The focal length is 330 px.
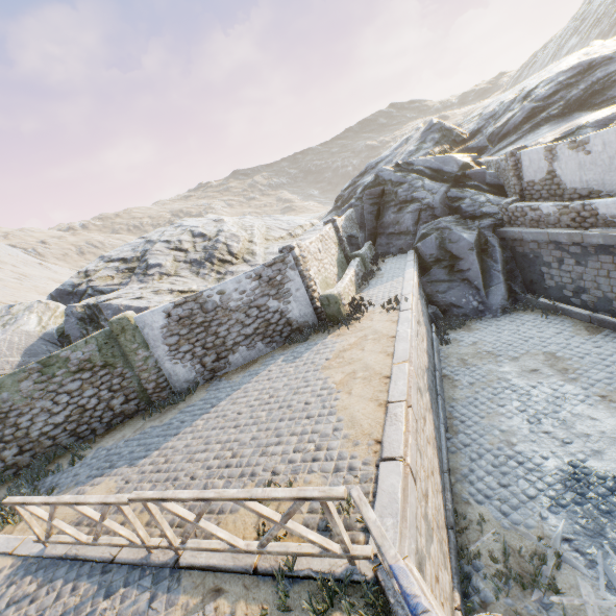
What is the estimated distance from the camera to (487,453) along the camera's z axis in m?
8.73

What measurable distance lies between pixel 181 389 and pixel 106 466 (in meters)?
3.09

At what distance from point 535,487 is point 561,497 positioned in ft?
1.61

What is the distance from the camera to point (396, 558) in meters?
2.90

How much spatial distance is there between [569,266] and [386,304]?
7183 millimetres

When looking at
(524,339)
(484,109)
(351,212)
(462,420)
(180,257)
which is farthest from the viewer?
(484,109)

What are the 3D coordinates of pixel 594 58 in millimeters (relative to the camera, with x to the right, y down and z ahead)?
(17977, -15641, 20199)

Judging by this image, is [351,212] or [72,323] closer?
[72,323]

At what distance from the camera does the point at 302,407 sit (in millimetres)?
7896

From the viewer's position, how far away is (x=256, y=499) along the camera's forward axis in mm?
4158

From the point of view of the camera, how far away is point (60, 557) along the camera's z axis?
6.30m

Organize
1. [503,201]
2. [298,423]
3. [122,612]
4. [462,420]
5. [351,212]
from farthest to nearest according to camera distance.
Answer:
[351,212], [503,201], [462,420], [298,423], [122,612]

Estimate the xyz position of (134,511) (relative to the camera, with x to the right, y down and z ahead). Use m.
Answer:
(-3.42, 4.01, 6.77)

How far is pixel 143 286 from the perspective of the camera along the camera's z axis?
1493cm

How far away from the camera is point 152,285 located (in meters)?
15.0

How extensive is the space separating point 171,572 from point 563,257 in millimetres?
15109

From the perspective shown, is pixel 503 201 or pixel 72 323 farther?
pixel 503 201

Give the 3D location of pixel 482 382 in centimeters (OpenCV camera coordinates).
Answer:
(593, 250, 1131)

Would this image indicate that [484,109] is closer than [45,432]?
No

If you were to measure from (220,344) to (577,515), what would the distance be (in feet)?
33.3

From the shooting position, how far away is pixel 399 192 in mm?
17993

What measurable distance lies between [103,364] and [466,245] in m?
15.4

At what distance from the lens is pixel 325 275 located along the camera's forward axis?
14.1m
